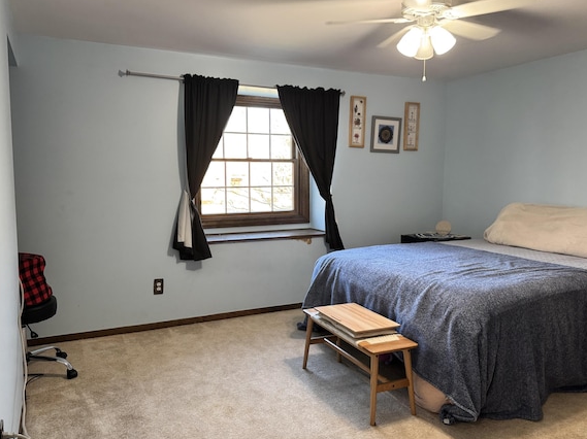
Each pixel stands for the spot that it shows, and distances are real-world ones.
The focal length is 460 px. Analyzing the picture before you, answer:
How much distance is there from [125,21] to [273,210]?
85.6 inches

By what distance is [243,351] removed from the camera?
328 centimetres

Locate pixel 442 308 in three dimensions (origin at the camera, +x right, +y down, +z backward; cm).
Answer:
(78, 47, -242)

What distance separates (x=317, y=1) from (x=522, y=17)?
1.32 m

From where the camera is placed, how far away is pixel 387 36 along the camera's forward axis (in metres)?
3.26

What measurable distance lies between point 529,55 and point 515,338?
261 centimetres

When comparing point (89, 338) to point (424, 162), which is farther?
point (424, 162)

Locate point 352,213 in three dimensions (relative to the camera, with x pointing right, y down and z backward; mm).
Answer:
(583, -57, -4573)

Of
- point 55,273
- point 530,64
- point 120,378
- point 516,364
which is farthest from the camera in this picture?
point 530,64

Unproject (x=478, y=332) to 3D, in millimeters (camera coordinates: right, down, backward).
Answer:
(890, 545, -2235)

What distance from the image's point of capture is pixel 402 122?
15.5ft

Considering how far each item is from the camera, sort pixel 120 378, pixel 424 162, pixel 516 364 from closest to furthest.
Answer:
pixel 516 364 → pixel 120 378 → pixel 424 162

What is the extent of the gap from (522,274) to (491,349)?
645 millimetres

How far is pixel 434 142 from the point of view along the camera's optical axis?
4.96 metres

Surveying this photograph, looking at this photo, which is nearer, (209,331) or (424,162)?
(209,331)

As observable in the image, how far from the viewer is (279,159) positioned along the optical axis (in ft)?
14.6

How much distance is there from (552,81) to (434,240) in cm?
169

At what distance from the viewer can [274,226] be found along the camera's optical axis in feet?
14.7

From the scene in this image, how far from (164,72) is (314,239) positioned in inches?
77.3

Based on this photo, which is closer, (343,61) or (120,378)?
(120,378)

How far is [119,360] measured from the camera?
10.3ft

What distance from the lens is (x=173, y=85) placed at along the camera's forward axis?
12.1ft

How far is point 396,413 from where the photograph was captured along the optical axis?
246 centimetres
